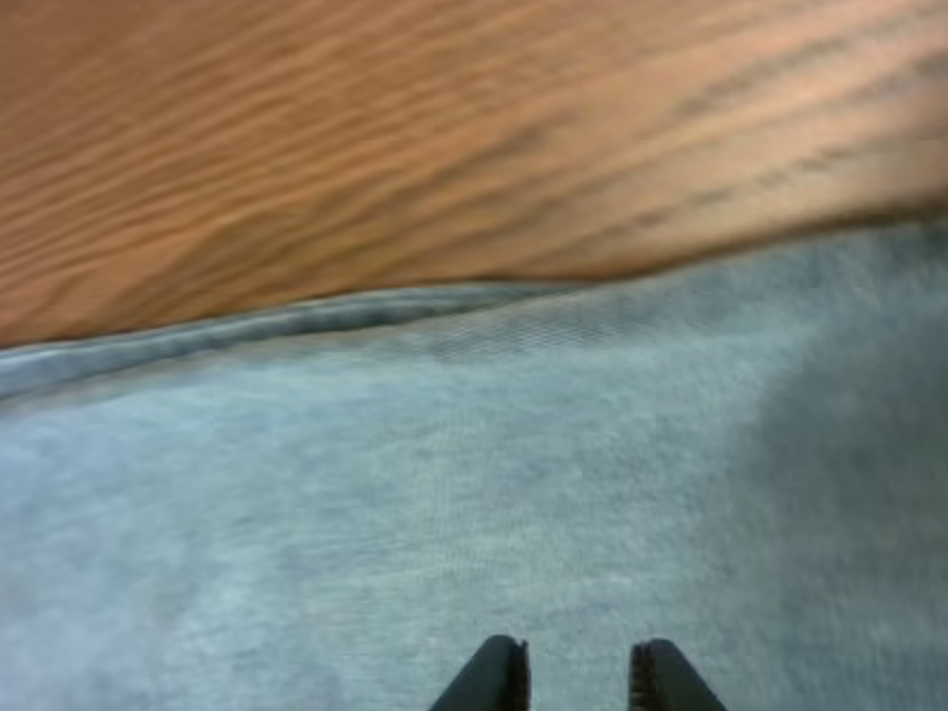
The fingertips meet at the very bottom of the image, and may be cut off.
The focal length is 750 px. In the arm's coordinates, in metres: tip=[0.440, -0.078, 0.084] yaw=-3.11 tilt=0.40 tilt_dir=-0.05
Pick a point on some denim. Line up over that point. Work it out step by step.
Denim: at (205, 523)
Going straight down, the gripper lands at: (735, 412)
Error right in the image ≈ -0.191 m
Error up in the image ≈ -0.078 m
Image right, in the arm's axes = (cos(yaw), sin(yaw)) = (cos(-3.11), sin(-3.11)) = (-1.000, -0.032)
Image up, in the arm's axes = (-sin(yaw), cos(yaw)) = (0.032, -1.000)
Move = error right × image right + error up × image up = -0.191 × (-1.000, -0.032) + (-0.078) × (0.032, -1.000) = (0.189, 0.084) m
Goal = tip + move = (0.440, -0.078) + (0.189, 0.084) = (0.629, 0.006) m
Distance to move = √(0.189² + 0.084²) = 0.207 m
Lined up before moving (within 0.02 m)? 0.207 ≥ 0.02, so no
